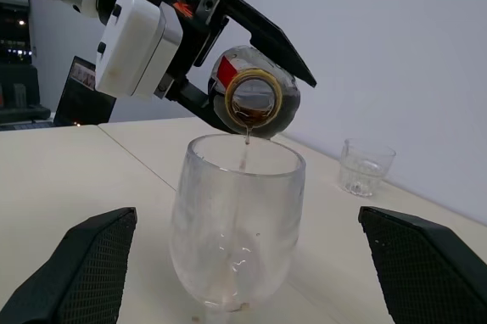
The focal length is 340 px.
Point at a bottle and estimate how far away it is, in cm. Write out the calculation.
Pixel: (244, 75)
Edge pixels: (228, 126), (274, 63)
Apparent span = sqrt((274 - 228)^2 + (126 - 63)^2) = 78 px
Physical span: about 4.3 cm
Depth = focal length * physical span / apparent span = 340 * 4.3 / 78 = 18.7 cm
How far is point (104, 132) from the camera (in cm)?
67.4
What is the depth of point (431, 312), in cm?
7.0
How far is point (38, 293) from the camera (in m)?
0.060
